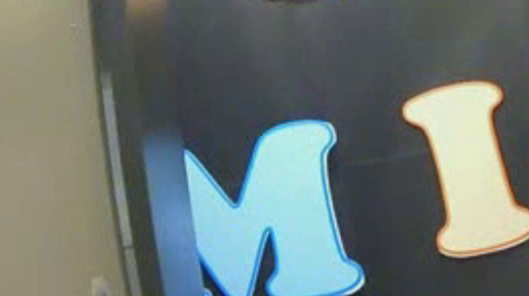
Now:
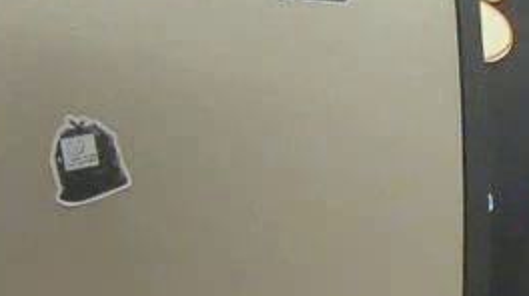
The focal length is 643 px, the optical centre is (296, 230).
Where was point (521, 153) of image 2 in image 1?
[367, 79]
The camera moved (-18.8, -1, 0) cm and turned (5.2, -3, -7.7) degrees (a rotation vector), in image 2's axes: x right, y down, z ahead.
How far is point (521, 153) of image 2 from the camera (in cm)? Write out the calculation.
Same point in image 1: (367, 79)
Lens distortion: too large to triangulate
Estimated depth ≈ 104.5 cm
